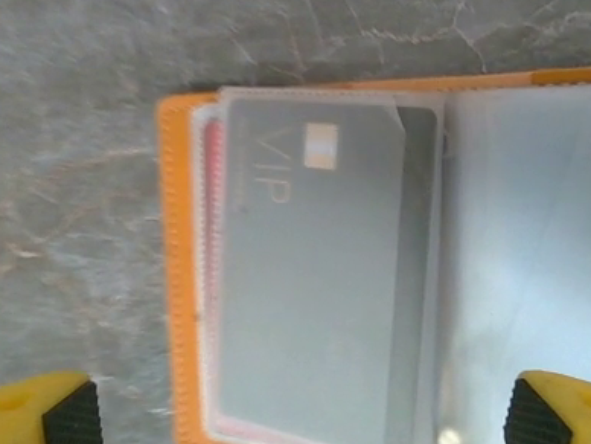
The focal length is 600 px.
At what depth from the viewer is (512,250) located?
0.131m

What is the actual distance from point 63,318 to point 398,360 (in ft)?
0.387

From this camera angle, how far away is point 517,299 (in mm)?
132

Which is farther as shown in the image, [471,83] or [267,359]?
[267,359]

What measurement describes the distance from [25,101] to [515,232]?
0.518 feet

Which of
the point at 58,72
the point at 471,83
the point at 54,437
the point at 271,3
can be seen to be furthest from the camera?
the point at 58,72

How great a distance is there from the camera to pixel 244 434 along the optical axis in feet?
0.548

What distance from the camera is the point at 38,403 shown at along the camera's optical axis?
80mm

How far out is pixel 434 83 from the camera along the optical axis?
0.454 ft

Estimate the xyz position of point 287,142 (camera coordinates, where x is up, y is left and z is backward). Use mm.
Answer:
(20, 2, -149)

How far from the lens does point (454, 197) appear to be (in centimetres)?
13.4

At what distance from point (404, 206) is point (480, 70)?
36 mm

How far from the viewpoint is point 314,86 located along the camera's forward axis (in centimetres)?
15.3

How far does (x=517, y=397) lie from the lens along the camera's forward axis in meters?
0.092

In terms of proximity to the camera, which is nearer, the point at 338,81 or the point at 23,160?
the point at 338,81

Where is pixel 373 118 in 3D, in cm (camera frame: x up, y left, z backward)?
(2.4, -1.8, -13.8)
